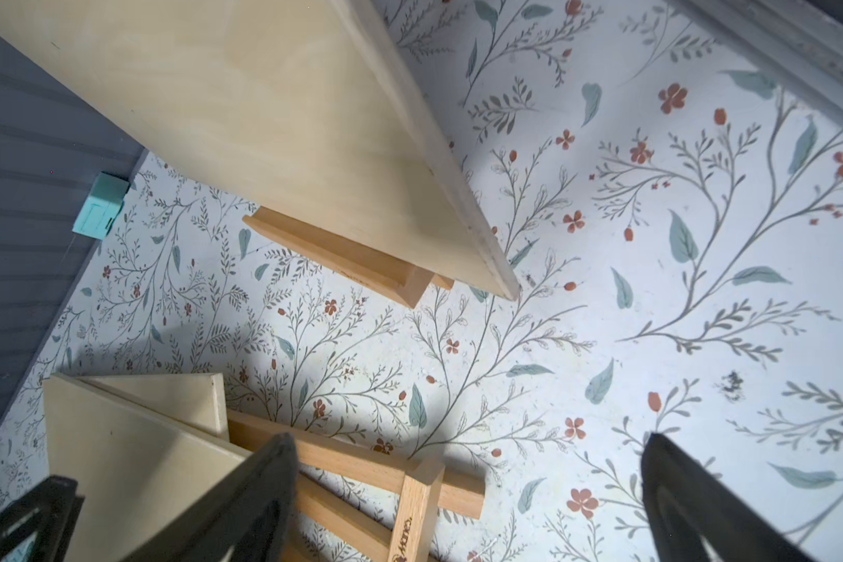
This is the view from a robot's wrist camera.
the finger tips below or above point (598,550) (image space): above
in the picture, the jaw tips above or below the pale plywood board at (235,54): below
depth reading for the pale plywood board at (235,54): 10.0cm
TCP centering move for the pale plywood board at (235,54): 6.9cm to the left and 9.2cm up
